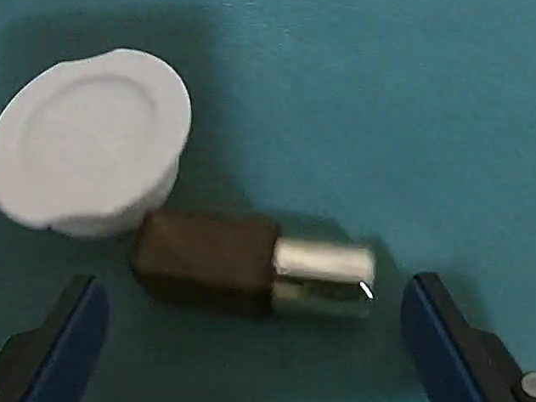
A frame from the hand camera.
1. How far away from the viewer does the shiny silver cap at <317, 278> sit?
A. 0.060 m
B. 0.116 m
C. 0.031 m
B
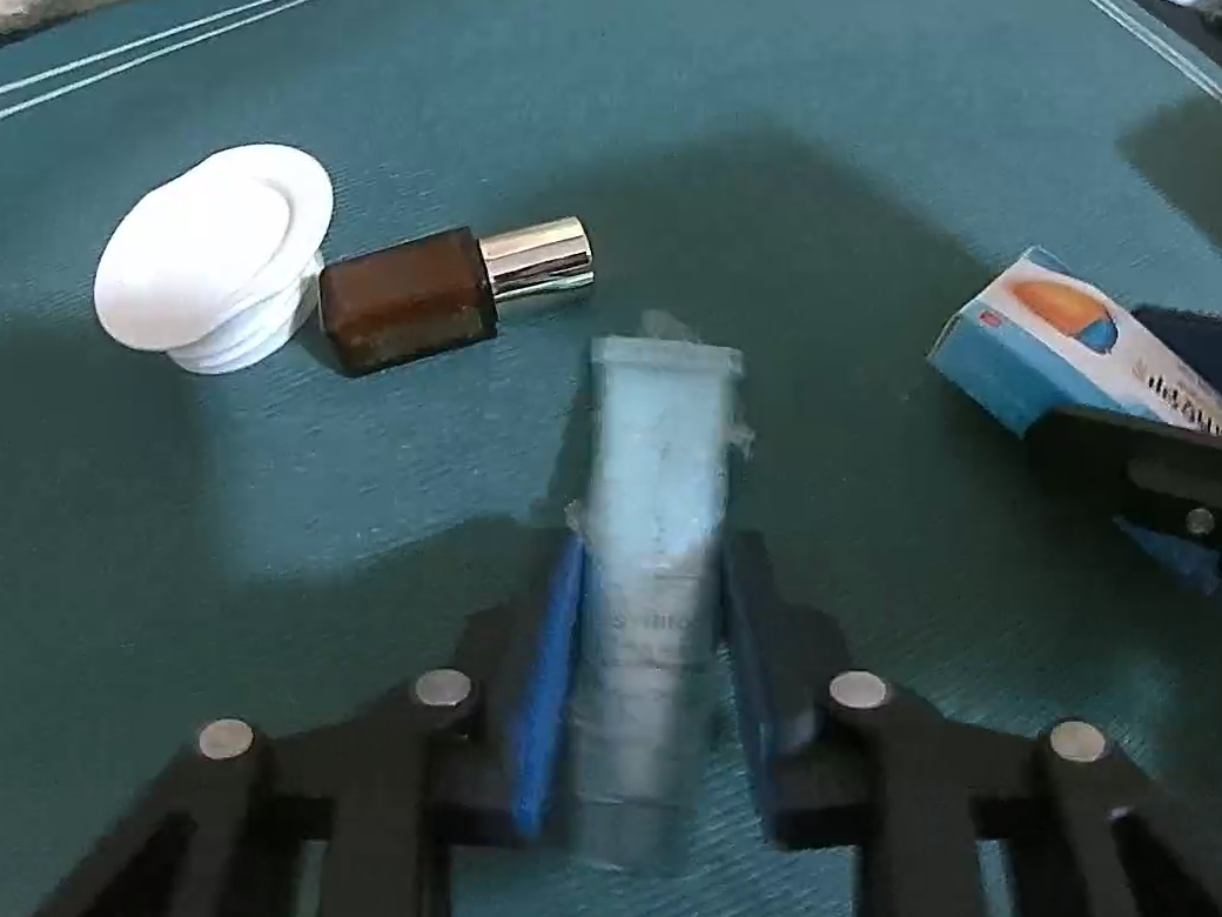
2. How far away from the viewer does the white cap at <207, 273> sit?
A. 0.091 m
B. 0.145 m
B
